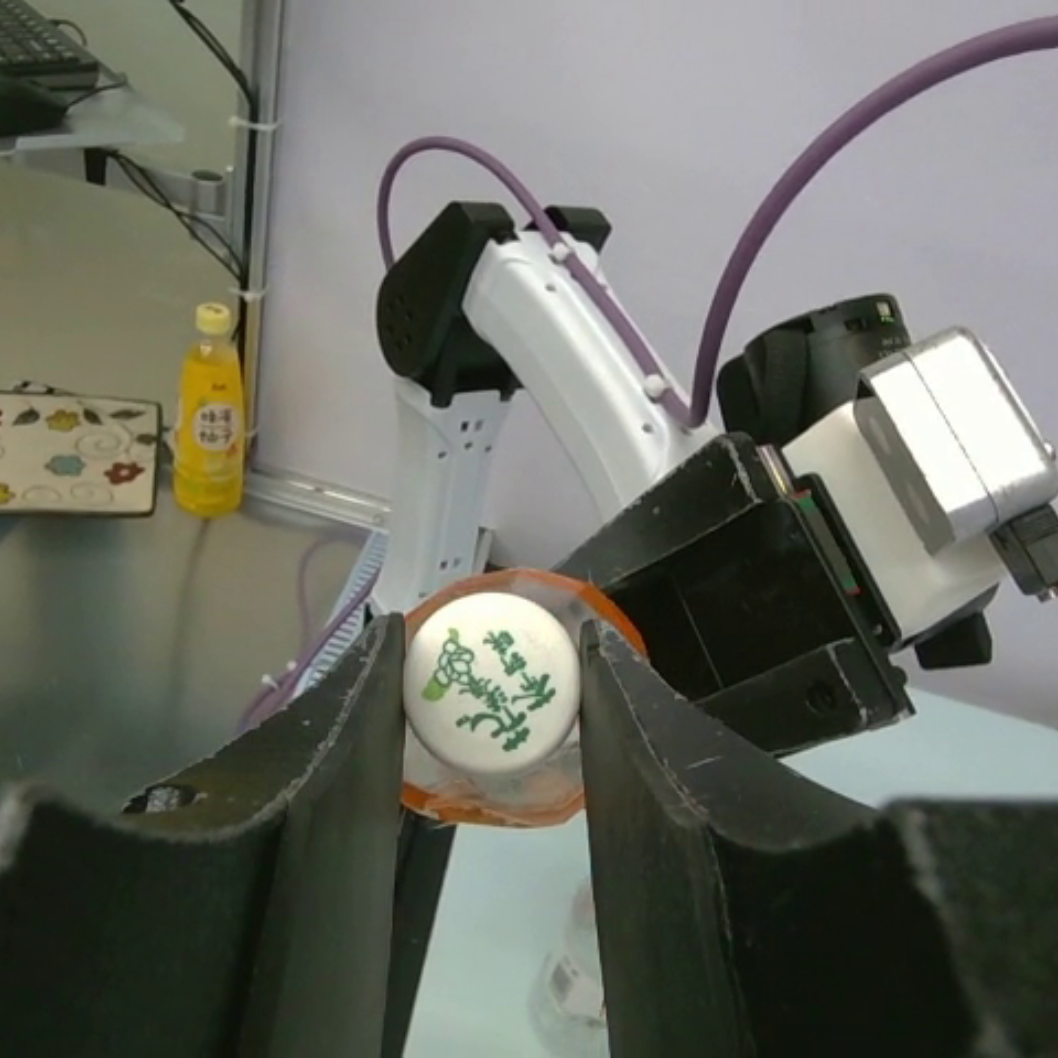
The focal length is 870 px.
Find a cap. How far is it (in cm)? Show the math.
Pixel: (494, 660)
Edges: (491, 594), (491, 776)
Span in the image = 776 − 594 = 182 px
Real span ≈ 2.9 cm
Distance = focal length × real span / span in the image = 870 × 2.9 / 182 = 13.9 cm
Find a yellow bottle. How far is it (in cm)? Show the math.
Pixel: (210, 435)
Edges: (179, 411), (243, 411)
Span in the image = 243 − 179 = 64 px
Real span ≈ 5.9 cm
Distance = focal length × real span / span in the image = 870 × 5.9 / 64 = 80.2 cm
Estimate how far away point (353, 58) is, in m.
0.72
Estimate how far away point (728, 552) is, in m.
0.24
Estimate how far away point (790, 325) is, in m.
0.30
